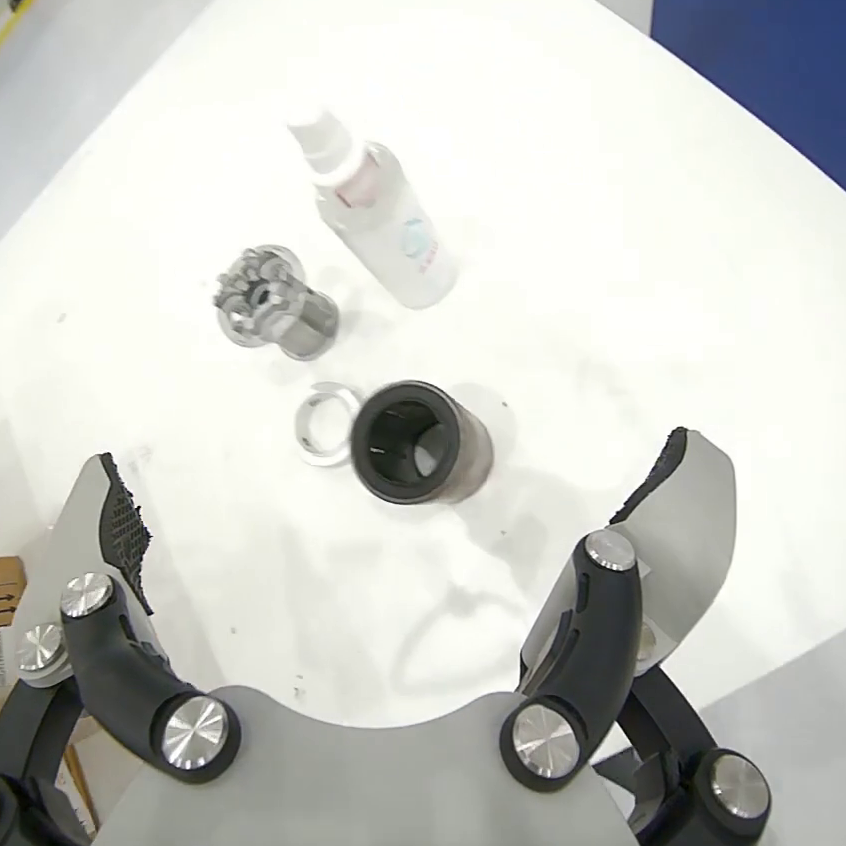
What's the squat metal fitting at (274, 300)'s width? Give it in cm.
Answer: ~4.9cm.
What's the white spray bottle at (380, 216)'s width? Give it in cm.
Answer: ~3.8cm.
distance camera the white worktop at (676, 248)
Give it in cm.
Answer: ~22.8cm.
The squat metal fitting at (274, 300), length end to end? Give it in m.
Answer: ~0.070m.
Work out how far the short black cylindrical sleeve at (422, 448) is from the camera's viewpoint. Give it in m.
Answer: ~0.258m.
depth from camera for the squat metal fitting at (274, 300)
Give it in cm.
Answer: ~24.4cm.
